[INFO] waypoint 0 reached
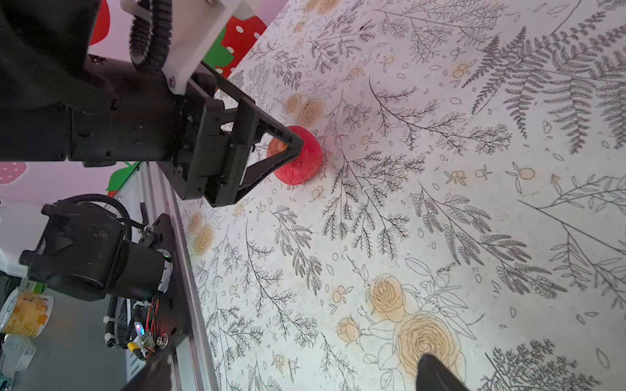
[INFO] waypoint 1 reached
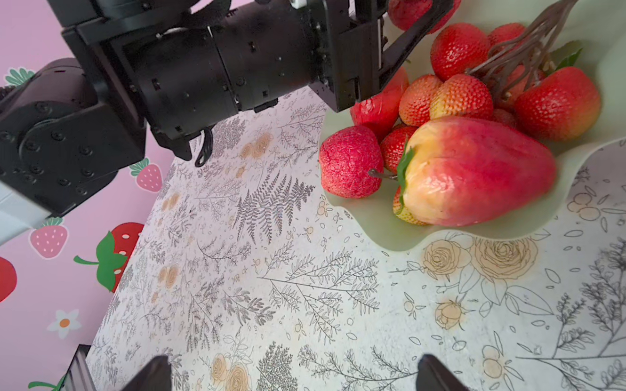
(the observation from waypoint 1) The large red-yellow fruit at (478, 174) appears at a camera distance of 16.2 cm.
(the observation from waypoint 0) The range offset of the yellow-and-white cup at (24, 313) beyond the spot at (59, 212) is 25.6 cm.
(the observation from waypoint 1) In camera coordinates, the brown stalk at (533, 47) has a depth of 19.6 cm.
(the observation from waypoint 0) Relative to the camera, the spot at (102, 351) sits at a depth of 43.5 cm.
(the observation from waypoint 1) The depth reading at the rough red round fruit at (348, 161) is 23.5 cm.
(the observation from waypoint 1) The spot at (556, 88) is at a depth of 19.2 cm.
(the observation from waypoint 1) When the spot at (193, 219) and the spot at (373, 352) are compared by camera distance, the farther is the spot at (193, 219).
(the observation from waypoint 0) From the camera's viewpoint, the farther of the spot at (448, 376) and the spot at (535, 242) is the spot at (535, 242).
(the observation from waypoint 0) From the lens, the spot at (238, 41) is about 58.9 cm away.
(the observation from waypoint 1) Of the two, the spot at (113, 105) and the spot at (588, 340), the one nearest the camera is the spot at (113, 105).
